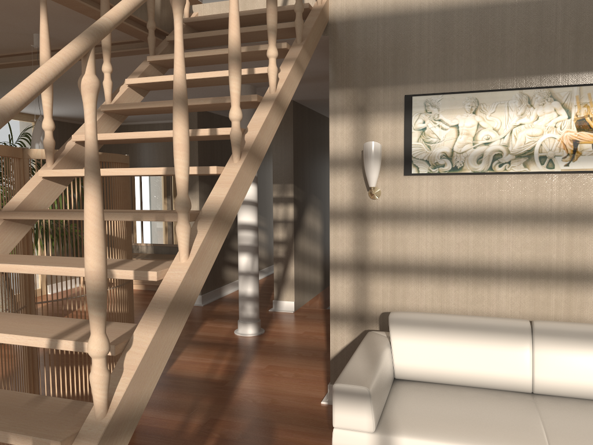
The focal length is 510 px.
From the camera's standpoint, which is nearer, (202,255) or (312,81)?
(202,255)

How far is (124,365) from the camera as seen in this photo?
1.40 meters

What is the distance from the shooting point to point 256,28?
9.79 ft

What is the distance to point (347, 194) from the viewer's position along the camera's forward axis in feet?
10.9

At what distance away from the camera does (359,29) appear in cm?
322

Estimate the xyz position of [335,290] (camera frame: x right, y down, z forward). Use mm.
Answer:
(254, 449, 3385)

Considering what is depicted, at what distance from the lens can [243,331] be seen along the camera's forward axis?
500cm

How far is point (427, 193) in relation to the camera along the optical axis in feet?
10.4

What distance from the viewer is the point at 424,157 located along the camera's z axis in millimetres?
3135

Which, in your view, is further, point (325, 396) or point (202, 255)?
point (325, 396)

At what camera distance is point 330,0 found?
326 cm

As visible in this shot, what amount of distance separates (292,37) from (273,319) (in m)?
3.29

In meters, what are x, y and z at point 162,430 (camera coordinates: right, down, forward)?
(-0.80, 1.24, 3.06)

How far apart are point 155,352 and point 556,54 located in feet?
8.80

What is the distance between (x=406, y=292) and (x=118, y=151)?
5.83m

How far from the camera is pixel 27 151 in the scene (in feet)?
8.35

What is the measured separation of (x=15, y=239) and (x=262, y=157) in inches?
42.5

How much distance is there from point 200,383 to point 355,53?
2.56m

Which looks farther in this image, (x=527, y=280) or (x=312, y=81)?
(x=312, y=81)

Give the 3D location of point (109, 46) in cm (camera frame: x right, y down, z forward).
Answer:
(-98, -92, 268)

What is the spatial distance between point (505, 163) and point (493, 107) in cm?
33

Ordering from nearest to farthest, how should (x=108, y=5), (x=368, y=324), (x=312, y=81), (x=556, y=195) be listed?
(x=108, y=5)
(x=556, y=195)
(x=368, y=324)
(x=312, y=81)

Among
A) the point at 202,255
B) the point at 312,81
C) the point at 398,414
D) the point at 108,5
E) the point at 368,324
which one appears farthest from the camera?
the point at 312,81
